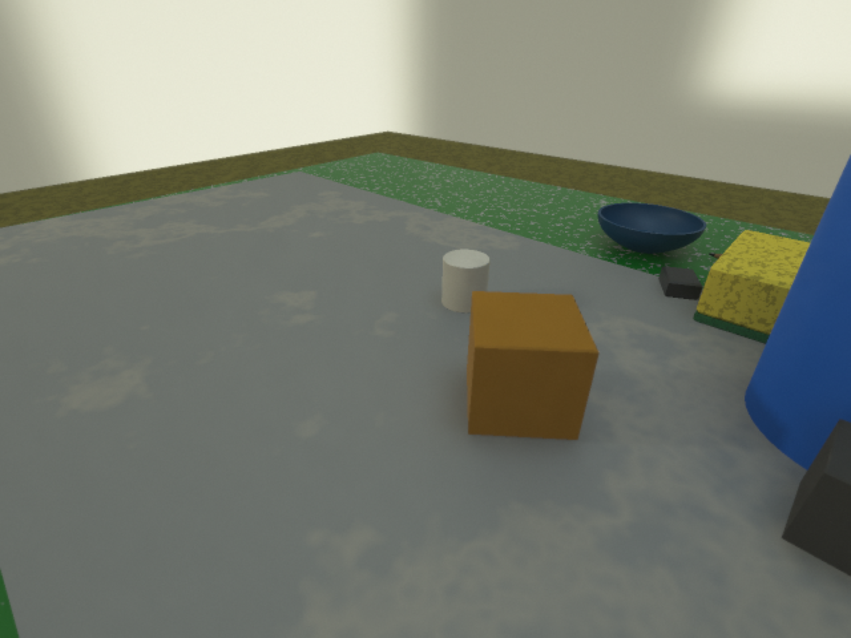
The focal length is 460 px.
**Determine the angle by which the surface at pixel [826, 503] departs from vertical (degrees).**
0 deg.

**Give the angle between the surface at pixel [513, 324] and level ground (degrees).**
0 deg.

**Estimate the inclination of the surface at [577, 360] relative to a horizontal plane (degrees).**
90 deg.

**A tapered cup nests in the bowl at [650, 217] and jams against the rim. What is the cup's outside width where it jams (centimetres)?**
8cm.

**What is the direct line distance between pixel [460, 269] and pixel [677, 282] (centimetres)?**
16cm.

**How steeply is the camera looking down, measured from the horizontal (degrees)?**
31 deg.

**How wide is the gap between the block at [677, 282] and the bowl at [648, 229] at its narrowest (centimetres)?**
3cm.

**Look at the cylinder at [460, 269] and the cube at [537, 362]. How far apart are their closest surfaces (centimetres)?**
6cm.

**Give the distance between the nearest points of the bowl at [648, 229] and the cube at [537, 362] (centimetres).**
18cm.

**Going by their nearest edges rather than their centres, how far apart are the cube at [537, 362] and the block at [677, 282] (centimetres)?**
13cm.

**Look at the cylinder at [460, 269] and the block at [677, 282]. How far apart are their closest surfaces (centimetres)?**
13cm.

